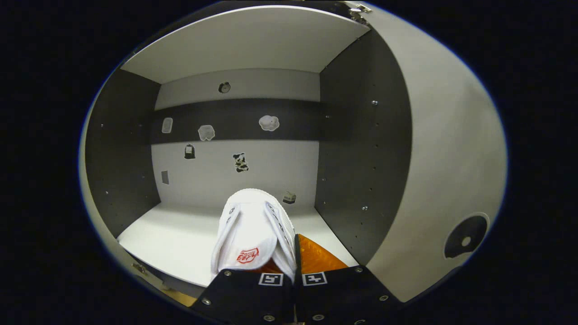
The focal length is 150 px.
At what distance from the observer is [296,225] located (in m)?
0.310

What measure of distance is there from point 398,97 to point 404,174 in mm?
90

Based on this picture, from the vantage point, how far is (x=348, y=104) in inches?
8.22

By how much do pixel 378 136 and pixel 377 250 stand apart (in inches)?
6.44

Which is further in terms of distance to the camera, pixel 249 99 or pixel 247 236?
pixel 249 99

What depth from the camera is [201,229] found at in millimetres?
252

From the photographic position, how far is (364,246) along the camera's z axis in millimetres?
159

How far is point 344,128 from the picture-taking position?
23.2cm

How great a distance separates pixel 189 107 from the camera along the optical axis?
278 mm

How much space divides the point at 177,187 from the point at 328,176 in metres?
0.418

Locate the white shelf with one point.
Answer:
[176, 239]

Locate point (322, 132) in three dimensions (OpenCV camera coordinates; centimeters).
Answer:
(8.1, -9.3, 34.1)

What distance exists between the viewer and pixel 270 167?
0.360 meters

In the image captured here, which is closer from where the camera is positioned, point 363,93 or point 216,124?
point 363,93

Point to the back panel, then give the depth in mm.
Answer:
(235, 167), 344 mm

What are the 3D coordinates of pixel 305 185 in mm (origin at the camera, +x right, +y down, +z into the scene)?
(44, 60, 391)

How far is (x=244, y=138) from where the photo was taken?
1.083ft

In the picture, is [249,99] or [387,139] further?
[249,99]

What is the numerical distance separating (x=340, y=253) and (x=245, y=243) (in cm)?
19.3
